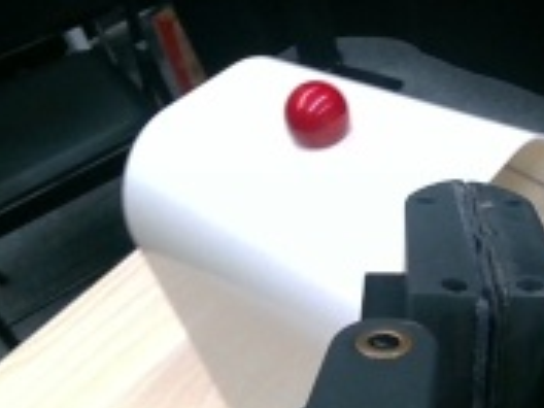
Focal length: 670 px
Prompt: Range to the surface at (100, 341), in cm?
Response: 52.9 cm from the camera.

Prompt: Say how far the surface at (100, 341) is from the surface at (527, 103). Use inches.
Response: My estimate is 54.2 in.

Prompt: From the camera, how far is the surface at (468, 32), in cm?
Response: Its depth is about 163.5 cm.

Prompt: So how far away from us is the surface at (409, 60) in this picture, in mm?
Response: Looks like 1908 mm.

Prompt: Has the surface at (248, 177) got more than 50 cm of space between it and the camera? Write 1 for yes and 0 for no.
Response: 0

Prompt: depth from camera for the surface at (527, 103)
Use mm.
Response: The depth is 1617 mm.

